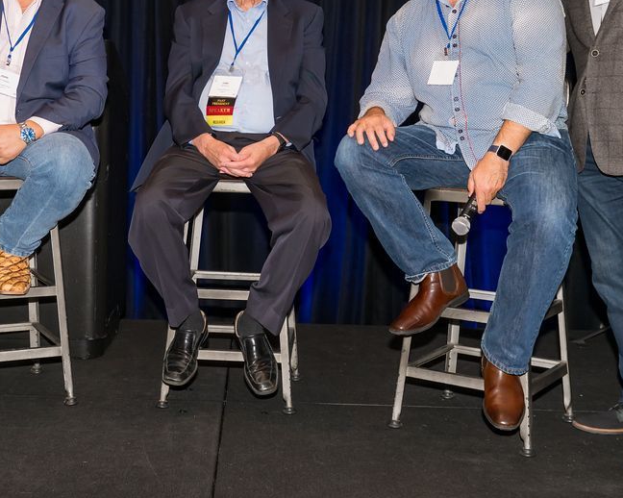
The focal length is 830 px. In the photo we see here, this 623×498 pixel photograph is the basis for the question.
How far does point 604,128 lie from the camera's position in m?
2.58

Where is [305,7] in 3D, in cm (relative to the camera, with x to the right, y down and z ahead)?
(-2, -92, 310)

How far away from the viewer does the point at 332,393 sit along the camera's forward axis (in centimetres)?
307

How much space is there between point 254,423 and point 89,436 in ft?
1.72

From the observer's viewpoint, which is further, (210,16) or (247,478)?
(210,16)

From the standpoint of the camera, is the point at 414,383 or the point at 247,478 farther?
the point at 414,383

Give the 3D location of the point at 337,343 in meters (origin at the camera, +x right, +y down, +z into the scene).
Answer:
(0.11, 0.42, 3.77)

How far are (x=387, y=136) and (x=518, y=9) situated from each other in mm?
572

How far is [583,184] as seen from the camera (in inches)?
107

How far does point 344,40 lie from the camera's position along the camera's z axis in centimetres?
409

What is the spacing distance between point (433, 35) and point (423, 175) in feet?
1.60

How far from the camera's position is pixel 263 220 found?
4.17 metres

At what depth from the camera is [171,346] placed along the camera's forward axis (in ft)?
9.04

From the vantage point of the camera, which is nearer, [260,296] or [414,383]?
[260,296]

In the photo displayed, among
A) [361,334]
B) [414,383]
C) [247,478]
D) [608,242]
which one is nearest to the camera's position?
[247,478]

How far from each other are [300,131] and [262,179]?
0.27 metres

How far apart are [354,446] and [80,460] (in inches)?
32.0

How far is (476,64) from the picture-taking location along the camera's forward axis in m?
2.72

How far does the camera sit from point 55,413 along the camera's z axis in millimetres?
2732

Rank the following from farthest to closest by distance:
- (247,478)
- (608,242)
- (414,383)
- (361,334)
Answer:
(361,334) → (414,383) → (608,242) → (247,478)

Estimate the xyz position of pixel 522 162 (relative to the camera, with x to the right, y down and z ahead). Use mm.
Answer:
(628, -261, 2535)

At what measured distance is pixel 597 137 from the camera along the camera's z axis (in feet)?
8.54

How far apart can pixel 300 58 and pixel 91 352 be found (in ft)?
4.73
